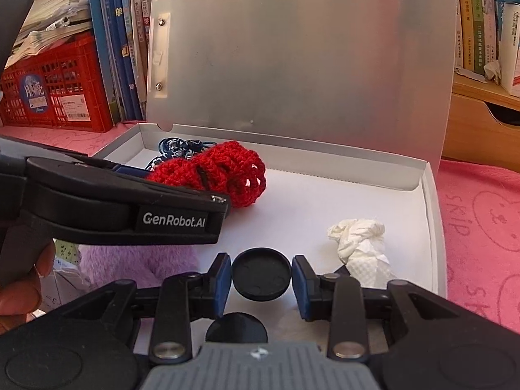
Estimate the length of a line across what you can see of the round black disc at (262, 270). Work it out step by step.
Real size ≈ 2.8 cm
Endpoints: (262, 247), (262, 302)
Apparent size = 302 - 247 = 55 px
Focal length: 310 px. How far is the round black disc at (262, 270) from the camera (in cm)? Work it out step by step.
Depth = focal length × real size / apparent size = 310 × 2.8 / 55 = 15.8 cm
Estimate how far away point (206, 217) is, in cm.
12.4
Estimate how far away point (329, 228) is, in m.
0.223
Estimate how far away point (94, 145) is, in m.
0.366
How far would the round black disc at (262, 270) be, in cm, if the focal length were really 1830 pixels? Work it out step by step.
Depth = focal length × real size / apparent size = 1830 × 2.8 / 55 = 93.2 cm
